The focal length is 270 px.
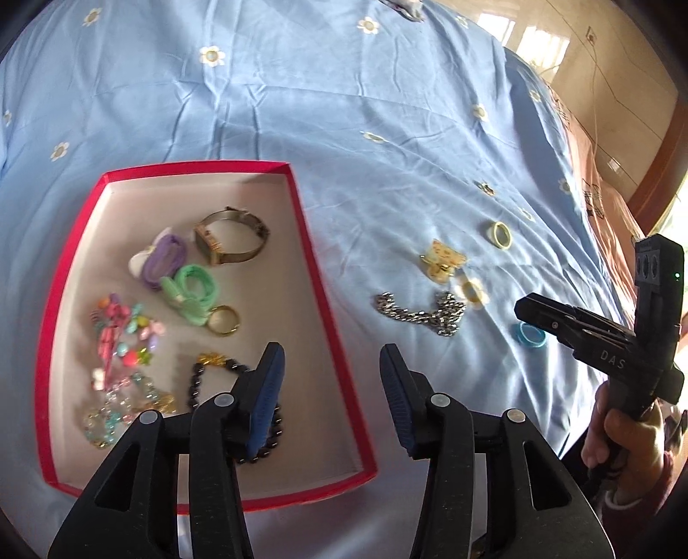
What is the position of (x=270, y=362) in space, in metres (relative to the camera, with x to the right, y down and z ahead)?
(-0.023, 0.030, 0.095)

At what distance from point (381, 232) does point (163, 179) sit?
23.9 cm

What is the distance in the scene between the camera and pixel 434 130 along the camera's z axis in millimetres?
453

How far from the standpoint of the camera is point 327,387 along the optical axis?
0.533 ft

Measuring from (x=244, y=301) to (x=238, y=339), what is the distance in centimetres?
3.0

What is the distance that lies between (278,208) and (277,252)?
0.055 meters

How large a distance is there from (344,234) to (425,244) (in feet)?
0.305

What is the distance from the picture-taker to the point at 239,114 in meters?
0.360

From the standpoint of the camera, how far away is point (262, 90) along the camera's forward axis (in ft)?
1.188

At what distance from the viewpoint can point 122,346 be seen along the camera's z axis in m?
0.135

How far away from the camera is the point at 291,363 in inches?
6.65

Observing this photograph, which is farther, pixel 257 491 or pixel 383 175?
pixel 383 175

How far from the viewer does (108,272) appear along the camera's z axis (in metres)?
0.163

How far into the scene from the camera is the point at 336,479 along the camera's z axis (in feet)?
0.419

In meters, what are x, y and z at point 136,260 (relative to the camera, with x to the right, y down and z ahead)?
(-0.145, -0.017, 0.157)

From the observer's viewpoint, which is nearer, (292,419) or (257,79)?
(292,419)

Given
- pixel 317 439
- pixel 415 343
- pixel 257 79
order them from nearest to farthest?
1. pixel 317 439
2. pixel 415 343
3. pixel 257 79

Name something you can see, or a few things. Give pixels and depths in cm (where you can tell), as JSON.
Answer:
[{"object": "gold ring", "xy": [224, 320]}, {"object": "purple hair tie", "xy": [166, 258]}, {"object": "green hair tie", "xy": [194, 292]}, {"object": "gold-faced watch", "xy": [229, 235], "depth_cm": 21.7}, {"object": "black bead bracelet", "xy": [206, 378]}, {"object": "blue flowered bedsheet", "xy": [344, 128], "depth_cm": 39.5}]
